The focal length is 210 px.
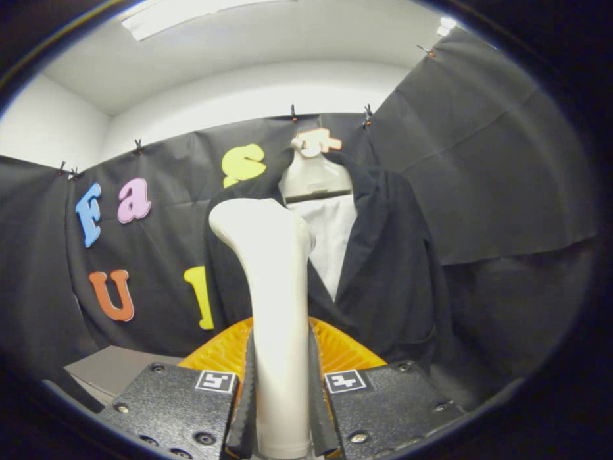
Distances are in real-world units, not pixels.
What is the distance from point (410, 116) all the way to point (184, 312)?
1.268m

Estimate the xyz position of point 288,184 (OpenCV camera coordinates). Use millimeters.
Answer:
(-32, -95, 380)

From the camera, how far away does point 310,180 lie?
38.8cm

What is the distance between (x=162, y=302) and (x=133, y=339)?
36.5cm

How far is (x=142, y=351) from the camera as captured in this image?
0.626 m

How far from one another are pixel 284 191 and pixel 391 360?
427 millimetres

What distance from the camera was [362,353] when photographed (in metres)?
0.087

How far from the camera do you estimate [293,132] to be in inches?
35.20

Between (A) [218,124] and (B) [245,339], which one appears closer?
(B) [245,339]

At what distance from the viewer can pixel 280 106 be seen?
960 millimetres

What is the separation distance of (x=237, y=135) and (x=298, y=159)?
628mm

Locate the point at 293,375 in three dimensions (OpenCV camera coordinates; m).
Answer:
(-0.004, 0.082, 0.080)

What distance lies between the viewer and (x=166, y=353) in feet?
2.152

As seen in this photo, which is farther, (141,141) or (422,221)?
(141,141)

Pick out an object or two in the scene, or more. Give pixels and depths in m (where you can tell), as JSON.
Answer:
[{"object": "pale grey-white hanger", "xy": [314, 176]}, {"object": "smooth white plastic garment steamer", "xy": [270, 289]}, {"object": "soft black jacket", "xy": [385, 275], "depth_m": 0.339}]

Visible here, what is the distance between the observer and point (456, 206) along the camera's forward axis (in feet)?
1.715

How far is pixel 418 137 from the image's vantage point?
2.019ft

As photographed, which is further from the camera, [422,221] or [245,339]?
[422,221]
